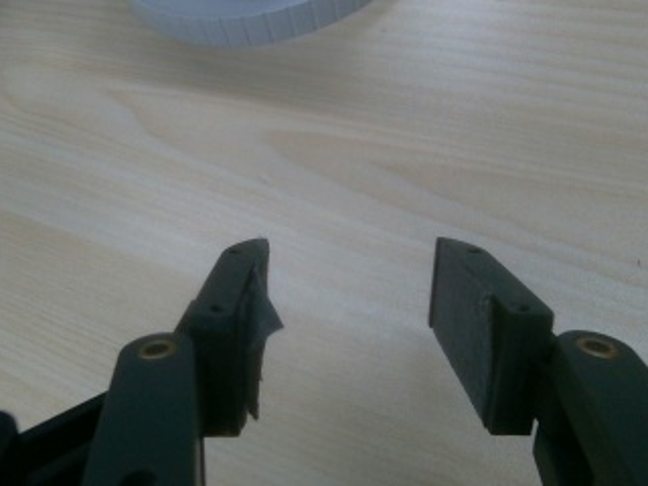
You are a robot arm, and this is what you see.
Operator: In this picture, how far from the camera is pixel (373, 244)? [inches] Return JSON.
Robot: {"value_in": 6.0}
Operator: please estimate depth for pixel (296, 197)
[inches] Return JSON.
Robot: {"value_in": 6.5}
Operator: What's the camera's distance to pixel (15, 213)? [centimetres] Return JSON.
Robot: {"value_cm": 18.1}
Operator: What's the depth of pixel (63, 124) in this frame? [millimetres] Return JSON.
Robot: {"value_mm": 197}
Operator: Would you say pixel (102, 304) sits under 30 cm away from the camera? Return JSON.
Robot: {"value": true}
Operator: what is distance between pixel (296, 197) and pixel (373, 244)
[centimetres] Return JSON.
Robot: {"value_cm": 3.4}
